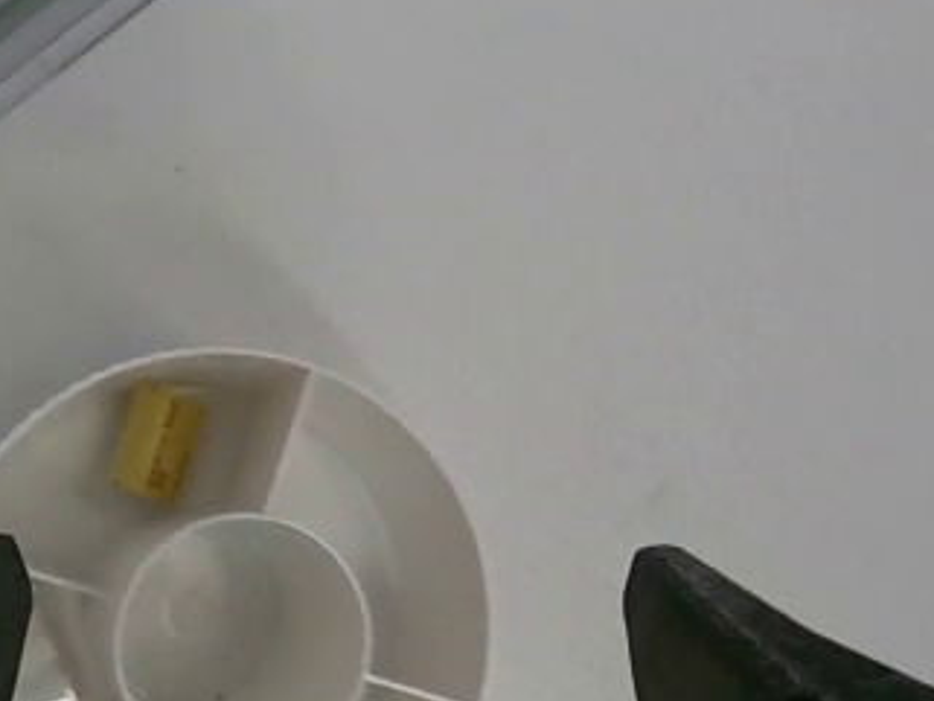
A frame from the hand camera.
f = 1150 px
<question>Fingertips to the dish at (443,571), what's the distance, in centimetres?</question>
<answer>~18.3 centimetres</answer>
